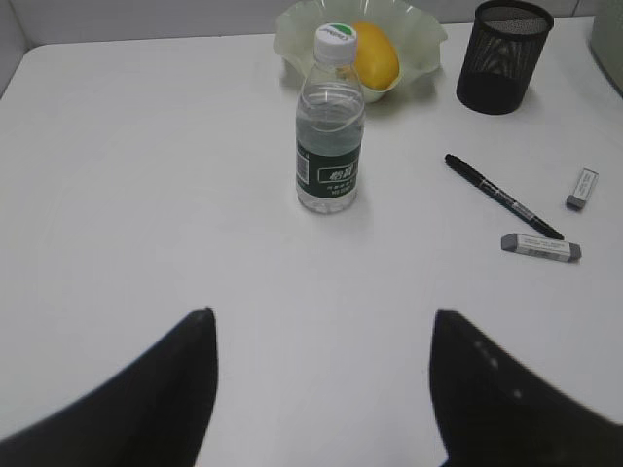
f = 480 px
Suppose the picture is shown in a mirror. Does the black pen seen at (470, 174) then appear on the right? no
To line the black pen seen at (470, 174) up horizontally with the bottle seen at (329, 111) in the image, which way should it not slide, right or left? right
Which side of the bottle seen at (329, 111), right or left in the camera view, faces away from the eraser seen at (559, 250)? left
